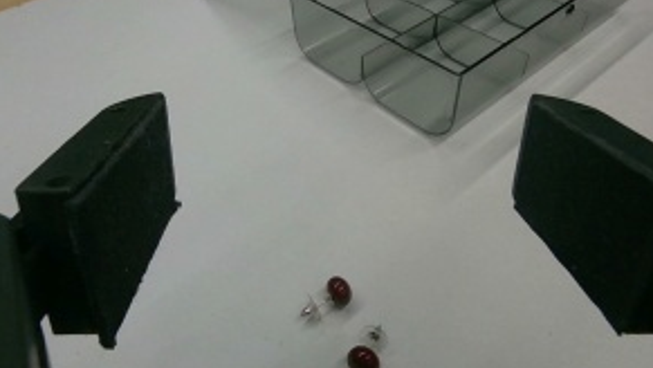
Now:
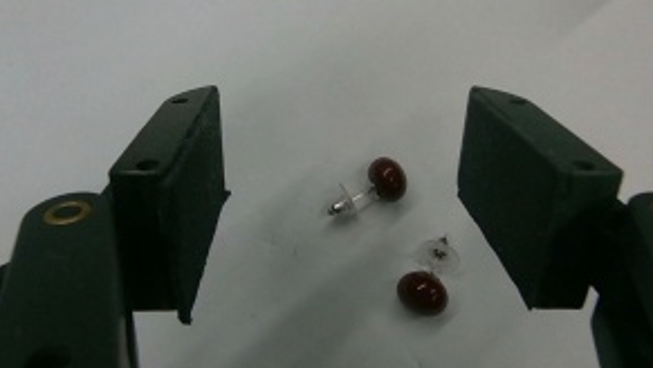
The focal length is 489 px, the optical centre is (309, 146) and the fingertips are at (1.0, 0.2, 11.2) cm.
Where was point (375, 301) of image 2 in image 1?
out of view
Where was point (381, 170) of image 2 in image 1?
[333, 283]
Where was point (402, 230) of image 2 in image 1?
[352, 325]
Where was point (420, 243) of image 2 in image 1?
[362, 329]
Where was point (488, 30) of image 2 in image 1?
[406, 196]
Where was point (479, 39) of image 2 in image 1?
[400, 202]
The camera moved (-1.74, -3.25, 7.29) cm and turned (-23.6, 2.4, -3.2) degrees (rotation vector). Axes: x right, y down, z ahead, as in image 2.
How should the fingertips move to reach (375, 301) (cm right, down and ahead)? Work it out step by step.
Match in image 1: out of view, so can't triangulate
Estimated depth: about 11.8 cm
Right of the camera = (x - centre x) * depth / focal length = (375 - 309) * 11.8 / 489 = 1.6 cm
Down from the camera = (y - centre y) * depth / focal length = (301 - 146) * 11.8 / 489 = 3.7 cm
From the fingertips = (right, down, depth) - fingertips = (1.6, 3.7, 11.8) - (1.0, 0.2, 11.2) = (0.6, 3.5, 0.6) cm
Would the fingertips close on that exact spot? no
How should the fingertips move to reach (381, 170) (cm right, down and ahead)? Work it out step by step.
Match in image 1: (333, 283)
Lens distortion: small
Without the rotation = (333, 283) rotated by (23.6, -2.4, 3.2) degrees = (310, 78)
Shift in y = 78 - 170 = -92 px
Pixels from centre = 78 - 146 = -68 px
Depth = (focal length * move down - pixels from centre * move ahead) / shift = (489 * (-3.25) - (-68) * 7.29) / (-92) = (-1589.25 - (-495.72)) / (-92) = -1093.53 / (-92) = 11.9 cm
Right of the camera = (x - centre x) * depth / focal length = (381 - 309) * 11.9 / 489 = 1.8 cm
Down from the camera = (y - centre y) * depth / focal length = (170 - 146) * 11.9 / 489 = 0.6 cm
From the fingertips = (right, down, depth) - fingertips = (1.8, 0.6, 11.9) - (1.0, 0.2, 11.2) = (0.8, 0.4, 0.7) cm
Would the fingertips close on that exact spot? yes
